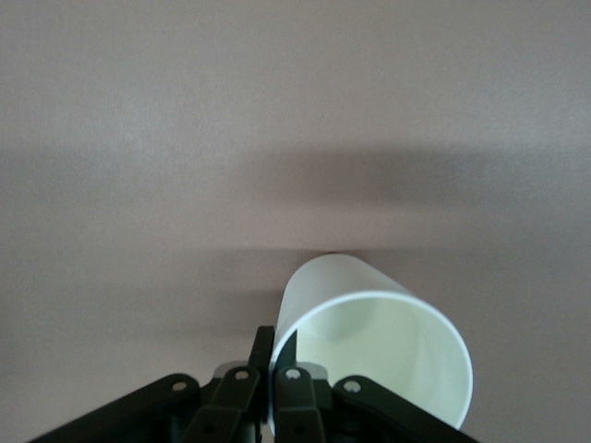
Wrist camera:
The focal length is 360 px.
Prompt: Find the depth of the spot at (439, 388).
Response: 15.4 cm.

Prompt: I'd like the distance from the camera to the spot at (61, 415).
Response: 22.7 cm.

Prompt: Say the depth of the spot at (343, 234).
Response: 20.5 cm.

Prompt: Let me know the depth of the spot at (154, 184).
Response: 19.9 cm.

